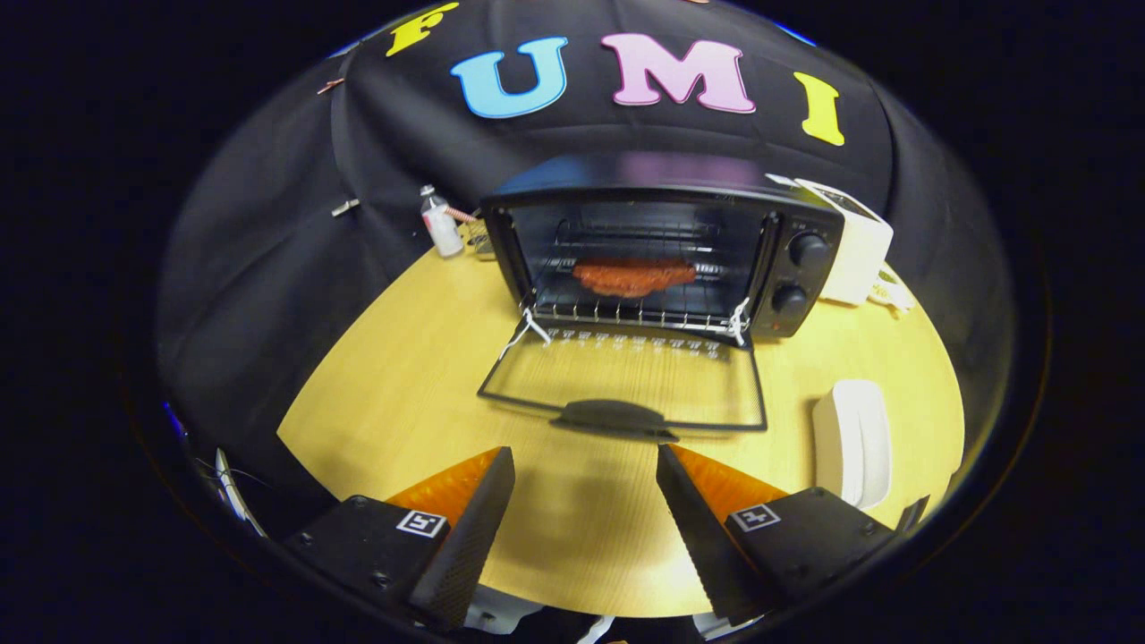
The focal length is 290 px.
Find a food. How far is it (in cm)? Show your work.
Pixel: (626, 278)
Edge pixels: (576, 278), (695, 278)
Span in pixels = 695 - 576 = 119 px
Real span ≈ 12.9 cm
Distance = focal length × real span / span in pixels = 290 × 12.9 / 119 = 31.4 cm
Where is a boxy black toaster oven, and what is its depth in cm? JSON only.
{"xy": [646, 369], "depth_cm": 30.5}
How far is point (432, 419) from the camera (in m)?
0.297
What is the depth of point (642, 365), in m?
0.310
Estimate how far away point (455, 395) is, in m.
0.318
